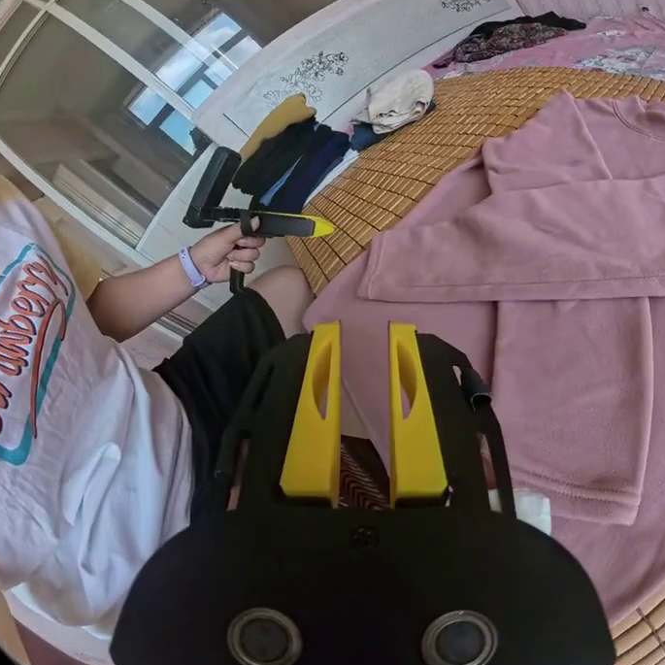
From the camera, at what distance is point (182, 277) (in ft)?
1.164

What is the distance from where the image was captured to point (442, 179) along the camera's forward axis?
0.337m

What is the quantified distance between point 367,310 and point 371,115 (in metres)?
0.622

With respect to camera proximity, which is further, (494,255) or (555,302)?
(494,255)

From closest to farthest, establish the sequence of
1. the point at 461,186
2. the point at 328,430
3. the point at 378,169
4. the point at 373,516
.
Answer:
1. the point at 373,516
2. the point at 328,430
3. the point at 461,186
4. the point at 378,169

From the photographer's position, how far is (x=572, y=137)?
211 mm

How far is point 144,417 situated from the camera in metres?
0.230

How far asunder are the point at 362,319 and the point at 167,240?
1304mm

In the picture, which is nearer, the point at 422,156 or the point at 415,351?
the point at 415,351

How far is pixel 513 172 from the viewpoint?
25.2cm

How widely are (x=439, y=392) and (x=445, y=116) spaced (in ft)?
2.345

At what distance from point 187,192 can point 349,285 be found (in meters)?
1.161

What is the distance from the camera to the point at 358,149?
0.684 metres

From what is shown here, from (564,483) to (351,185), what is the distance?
0.665 meters

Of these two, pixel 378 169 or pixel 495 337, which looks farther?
pixel 378 169

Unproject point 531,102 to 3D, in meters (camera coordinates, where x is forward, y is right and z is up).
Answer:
(0.307, 0.363, 0.441)

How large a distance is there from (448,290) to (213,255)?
29.8 centimetres

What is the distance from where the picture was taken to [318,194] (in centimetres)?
72.7

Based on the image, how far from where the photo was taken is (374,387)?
0.274 meters

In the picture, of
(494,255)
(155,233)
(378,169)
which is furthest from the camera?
(155,233)

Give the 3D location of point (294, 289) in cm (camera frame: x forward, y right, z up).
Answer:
(50.5, -7.2, 7.9)

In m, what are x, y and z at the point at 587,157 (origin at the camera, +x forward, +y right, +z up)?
(0.196, 0.312, 0.220)

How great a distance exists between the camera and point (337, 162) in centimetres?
68.1
